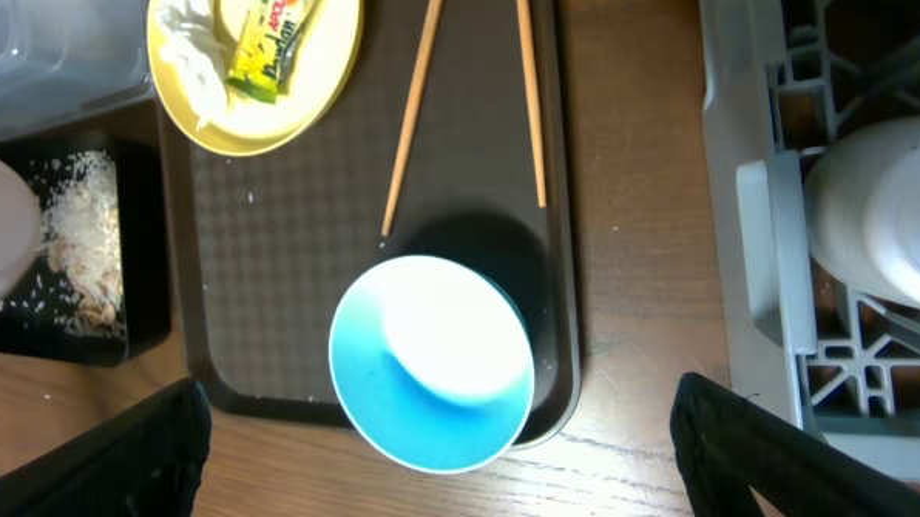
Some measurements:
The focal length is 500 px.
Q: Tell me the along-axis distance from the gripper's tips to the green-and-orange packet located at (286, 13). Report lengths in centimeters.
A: 29.6 cm
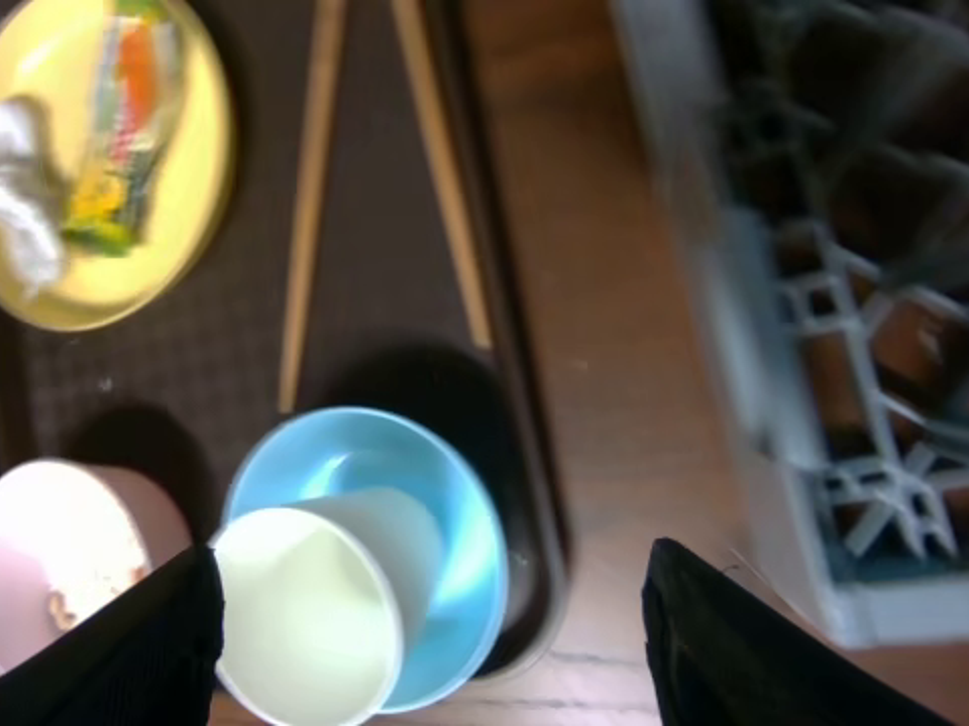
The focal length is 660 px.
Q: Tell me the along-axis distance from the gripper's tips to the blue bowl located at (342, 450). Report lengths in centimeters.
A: 17.5 cm
